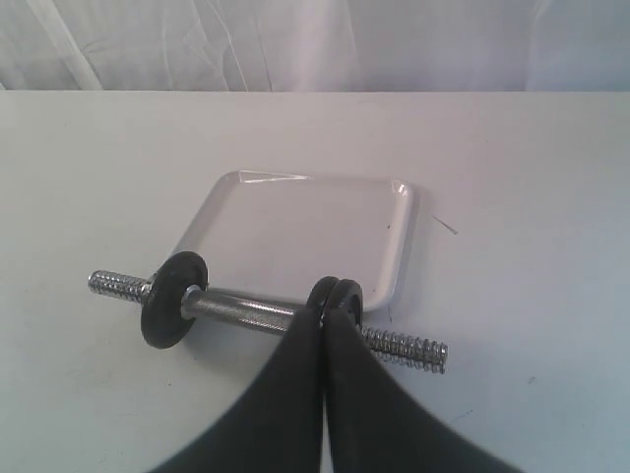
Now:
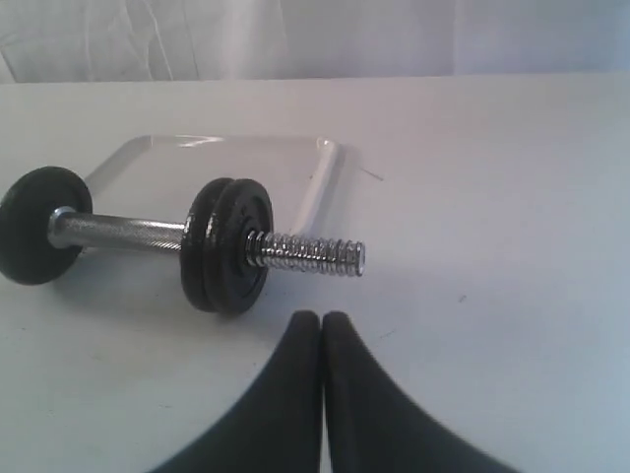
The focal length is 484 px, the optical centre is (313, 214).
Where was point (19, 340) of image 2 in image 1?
[168, 401]
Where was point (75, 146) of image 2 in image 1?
[172, 178]
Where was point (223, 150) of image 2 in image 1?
[306, 189]
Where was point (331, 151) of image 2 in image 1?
[406, 194]
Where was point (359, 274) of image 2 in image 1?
[442, 371]
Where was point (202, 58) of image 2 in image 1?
[274, 67]
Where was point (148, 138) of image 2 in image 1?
[236, 174]
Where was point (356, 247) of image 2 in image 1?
[441, 349]
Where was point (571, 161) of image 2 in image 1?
out of view
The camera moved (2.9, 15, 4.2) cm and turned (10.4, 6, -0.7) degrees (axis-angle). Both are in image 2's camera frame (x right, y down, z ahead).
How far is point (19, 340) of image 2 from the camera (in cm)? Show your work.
Match in image 1: (168, 401)
Lens distortion: small
Without the rotation = (168, 401) rotated by (-10.4, -6, 0.7) degrees = (90, 519)
Shift in y = 519 - 340 = 179 px
Pixels from centre = 519 - 214 = 305 px
Depth = (focal length * move down - pixels from centre * move ahead) / shift = (484 * 15 - 305 * 4.2) / 179 = (7260 - 1281) / 179 = 5979 / 179 = 33.4 cm
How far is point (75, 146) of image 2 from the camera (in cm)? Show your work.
Match in image 1: (172, 178)
Lens distortion: small
Without the rotation = (172, 178) rotated by (-10.4, -6, 0.7) degrees = (114, 264)
Shift in y = 264 - 146 = 118 px
Pixels from centre = 264 - 214 = 50 px
Depth = (focal length * move down - pixels from centre * move ahead) / shift = (484 * 15 - 50 * 4.2) / 118 = (7260 - 210) / 118 = 7050 / 118 = 59.7 cm
